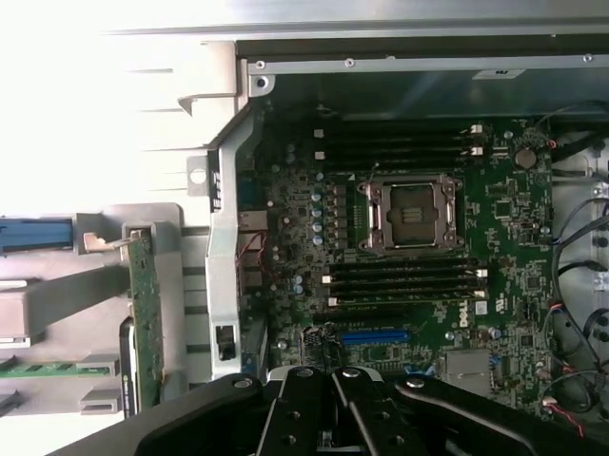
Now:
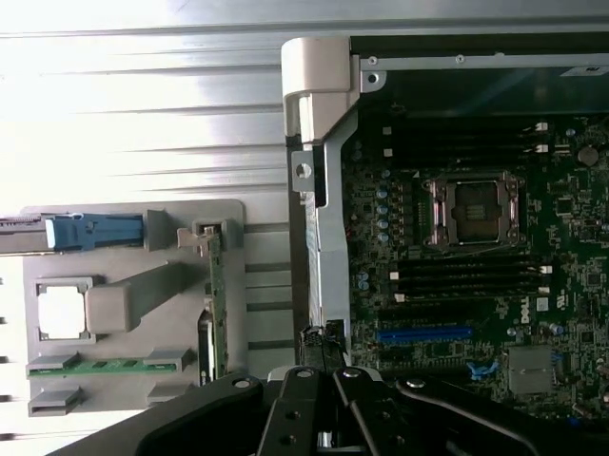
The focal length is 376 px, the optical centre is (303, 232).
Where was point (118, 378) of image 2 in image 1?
[55, 381]
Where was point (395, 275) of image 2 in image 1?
[327, 279]
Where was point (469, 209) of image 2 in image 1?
[405, 212]
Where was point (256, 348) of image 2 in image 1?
[194, 351]
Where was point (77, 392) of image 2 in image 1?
[13, 396]
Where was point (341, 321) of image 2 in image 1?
[230, 327]
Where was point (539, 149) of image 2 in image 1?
[473, 152]
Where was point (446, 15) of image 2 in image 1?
[384, 17]
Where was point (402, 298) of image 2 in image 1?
[334, 302]
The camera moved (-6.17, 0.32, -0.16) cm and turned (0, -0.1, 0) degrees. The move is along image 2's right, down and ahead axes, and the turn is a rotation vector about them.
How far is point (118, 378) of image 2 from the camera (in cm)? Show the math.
Match in image 1: (55, 381)
Lens distortion: small
Without the rotation = (55, 381) rotated by (0, 0.1, 0) degrees = (56, 381)
Disparity in x = 56 − 118 = -62 px
Pixels from centre = 56 − 303 = -247 px
Depth = (focal length × move right − pixels from centre × move ahead) ÷ disparity = (376 × (-6.17) − (-247) × (-0.16)) ÷ (-62) = (-2319.92 − 39.52) ÷ (-62) = -2359.44 ÷ (-62) = 38.1 cm
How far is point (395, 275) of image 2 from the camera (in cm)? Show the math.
Match in image 1: (327, 279)
Lens distortion: small
Without the rotation = (327, 279) rotated by (0, 0.1, 0) degrees = (328, 279)
Disparity in x = 328 − 395 = -67 px
Pixels from centre = 328 − 303 = 25 px
Depth = (focal length × move right − pixels from centre × move ahead) ÷ disparity = (376 × (-6.17) − 25 × (-0.16)) ÷ (-67) = (-2319.92 − (-4)) ÷ (-67) = -2315.92 ÷ (-67) = 34.6 cm
